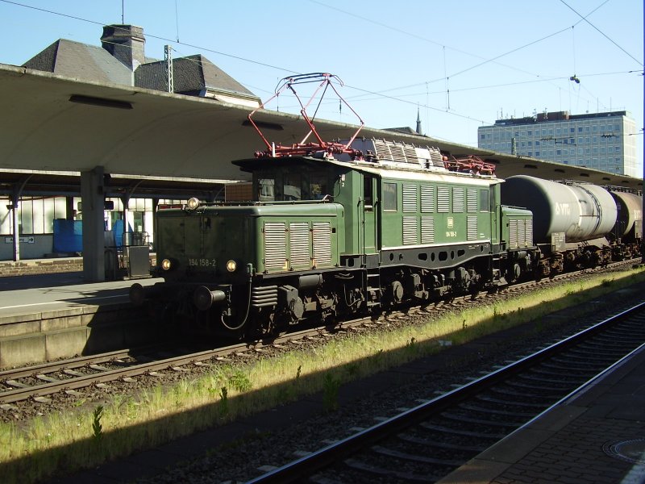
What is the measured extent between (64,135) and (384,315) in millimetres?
9509

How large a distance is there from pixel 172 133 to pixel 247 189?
616 centimetres

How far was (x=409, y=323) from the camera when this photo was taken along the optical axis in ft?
50.9

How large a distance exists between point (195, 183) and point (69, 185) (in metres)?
5.94

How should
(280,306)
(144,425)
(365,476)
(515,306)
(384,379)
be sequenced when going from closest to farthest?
1. (365,476)
2. (144,425)
3. (384,379)
4. (280,306)
5. (515,306)

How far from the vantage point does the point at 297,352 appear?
12180 mm

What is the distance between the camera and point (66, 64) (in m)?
53.0

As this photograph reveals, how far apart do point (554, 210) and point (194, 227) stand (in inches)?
604

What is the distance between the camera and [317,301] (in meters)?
13.5

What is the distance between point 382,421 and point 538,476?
225 centimetres

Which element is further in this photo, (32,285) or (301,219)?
(32,285)

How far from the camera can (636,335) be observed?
13.0m

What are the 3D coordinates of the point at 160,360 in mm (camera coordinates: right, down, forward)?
(-2857, 2091, 11562)

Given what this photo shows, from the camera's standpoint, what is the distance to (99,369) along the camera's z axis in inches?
437

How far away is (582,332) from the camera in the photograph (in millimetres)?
12539

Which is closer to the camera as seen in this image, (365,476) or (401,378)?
(365,476)

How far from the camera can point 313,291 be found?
1335 centimetres

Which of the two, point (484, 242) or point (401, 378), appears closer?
point (401, 378)

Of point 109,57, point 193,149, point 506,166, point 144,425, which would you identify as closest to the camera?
point 144,425

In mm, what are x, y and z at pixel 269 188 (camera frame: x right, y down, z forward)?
(-1105, -1122, 13758)

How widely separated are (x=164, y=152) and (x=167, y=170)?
1.13 meters

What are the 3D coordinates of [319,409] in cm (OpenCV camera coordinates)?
(-3, 205, 805)

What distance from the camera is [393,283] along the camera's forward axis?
50.4 feet
